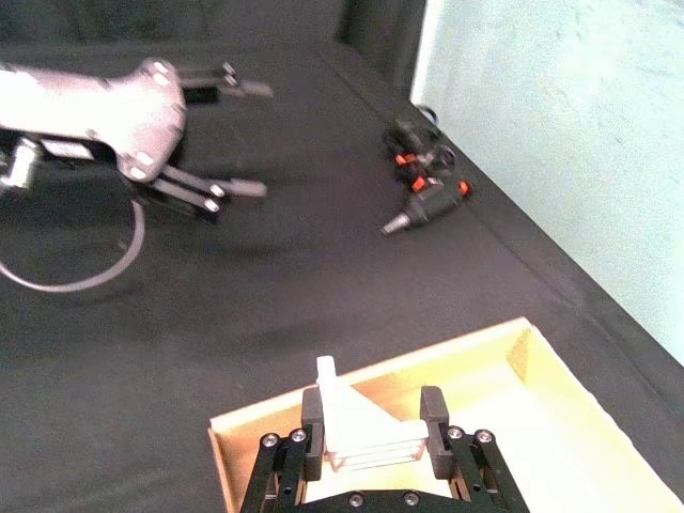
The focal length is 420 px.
Camera distance of the box seen at column 258, row 422? Measure in inches. Tell me briefly.

Estimated at 8.3 in.

Is it the case that the spot at pixel column 223, row 320 lies farther from the camera than the spot at pixel column 305, row 50?

nope

The box seen at column 258, row 422 from the angle iron seen at column 358, row 431, distance? Measure in inches. Answer in a sentence.

My estimate is 3.3 in.

